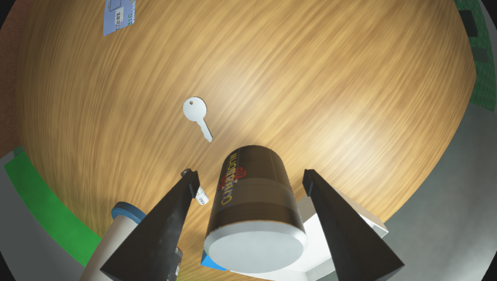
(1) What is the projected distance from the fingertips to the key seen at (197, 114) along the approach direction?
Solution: roughly 48 millimetres
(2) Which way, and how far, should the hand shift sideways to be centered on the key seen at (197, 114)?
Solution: 54 millimetres to the left
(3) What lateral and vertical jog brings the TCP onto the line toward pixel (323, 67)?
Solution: 75 millimetres to the right; 93 millimetres up
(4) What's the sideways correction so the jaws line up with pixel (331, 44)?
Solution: 83 millimetres to the right
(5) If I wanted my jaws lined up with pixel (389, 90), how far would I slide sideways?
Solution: 176 millimetres to the right
